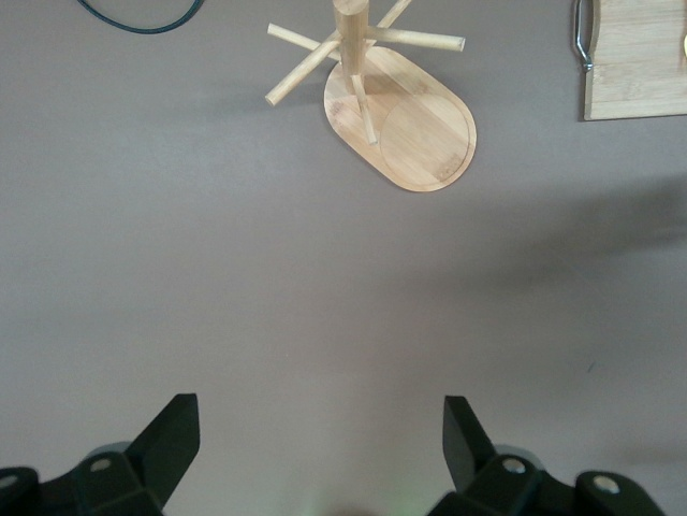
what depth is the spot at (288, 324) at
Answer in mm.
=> It's roughly 619 millimetres from the lens.
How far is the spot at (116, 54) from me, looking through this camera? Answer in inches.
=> 21.5 inches, roughly.
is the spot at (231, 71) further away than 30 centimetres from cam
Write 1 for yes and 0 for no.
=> 1
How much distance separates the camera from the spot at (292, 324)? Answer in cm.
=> I'd say 61.9 centimetres.
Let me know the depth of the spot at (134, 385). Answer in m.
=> Looks like 0.642 metres.
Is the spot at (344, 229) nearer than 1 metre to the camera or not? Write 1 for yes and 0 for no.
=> 1
